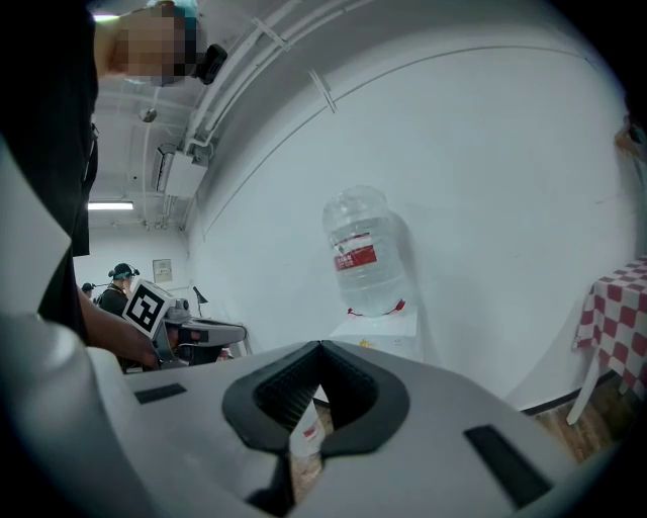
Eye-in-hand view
Between the spot at pixel <337, 178> and the spot at pixel <261, 158>, how much farther out is the latter? [inches]
13.9 in
The spot at pixel <208, 171> is how far from the camera? [inches]
73.4 in
Is it more than 19 in from the camera to the spot at pixel <268, 128>? Write 1 for yes and 0 for no.
1
camera to the spot at pixel <322, 195> distance pls
[inches]
31.6 in
How far off is the spot at pixel <396, 235> from whoever took this picture? [inches]
24.1 in
At what distance from the camera does the spot at pixel <392, 301> appear? [inches]
19.1 in
